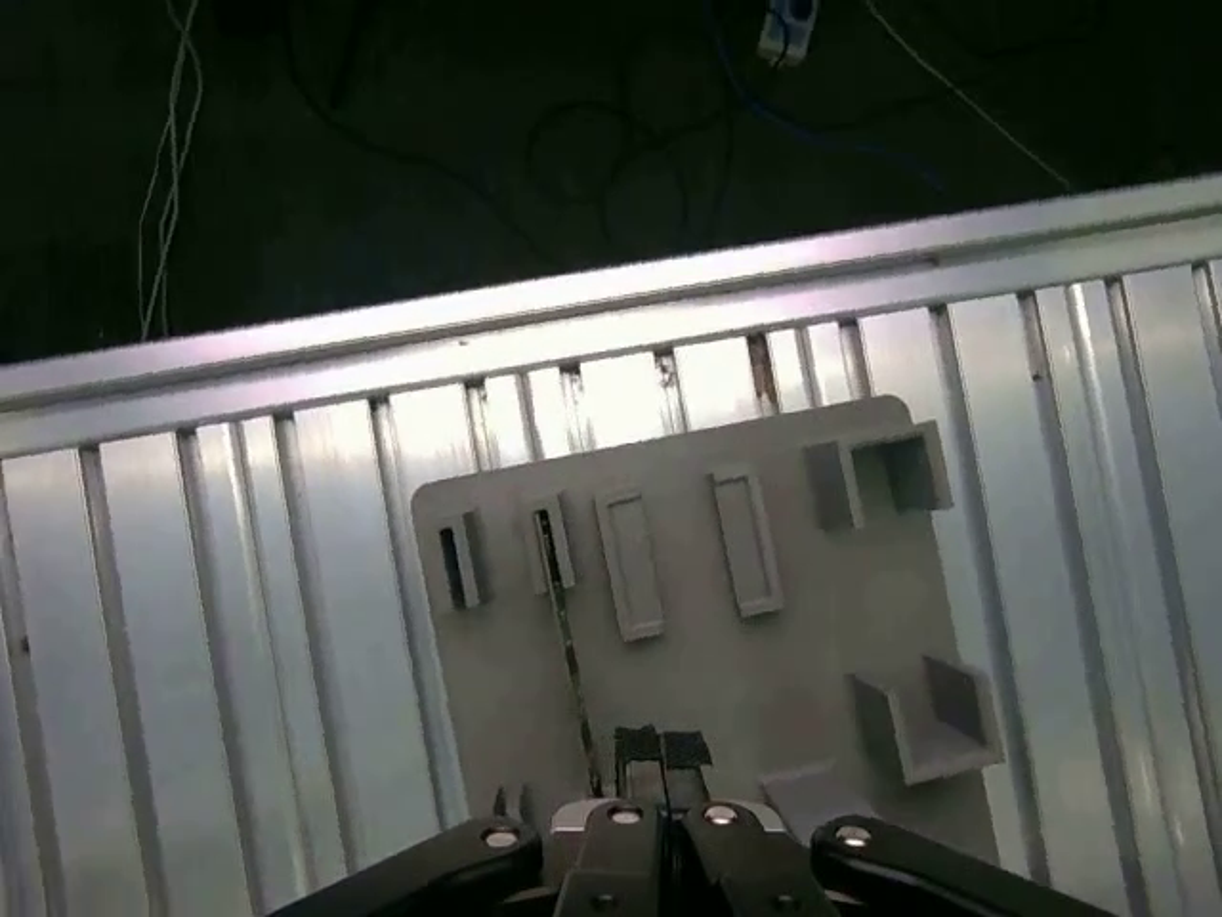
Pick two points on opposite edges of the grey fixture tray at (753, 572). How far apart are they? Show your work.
Actual size ≈ 20.5 cm
Edge pixels: (452, 720), (949, 623)
Size in the image = √((949 - 452)² + (720 - 623)²) = 506 px
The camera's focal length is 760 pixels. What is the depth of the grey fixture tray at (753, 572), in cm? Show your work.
Distance from the camera = focal length · actual size / size in the image = 760 · 20.5 / 506 = 30.8 cm
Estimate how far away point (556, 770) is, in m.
0.301
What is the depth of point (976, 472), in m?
0.320
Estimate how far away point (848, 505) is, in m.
0.273
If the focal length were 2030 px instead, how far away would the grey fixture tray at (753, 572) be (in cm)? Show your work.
Distance from the camera = focal length · actual size / size in the image = 2030 · 20.5 / 506 = 82.2 cm
